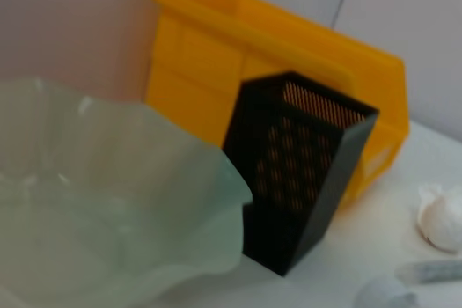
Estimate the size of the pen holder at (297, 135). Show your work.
True span ≈ 12.7 cm
Edge pixels: (243, 250), (317, 84)
Span in the image = √((317 - 243)² + (250 - 84)²) = 182 px
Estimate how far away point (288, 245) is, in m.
0.34
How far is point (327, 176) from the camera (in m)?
0.32
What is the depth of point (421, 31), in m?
0.77
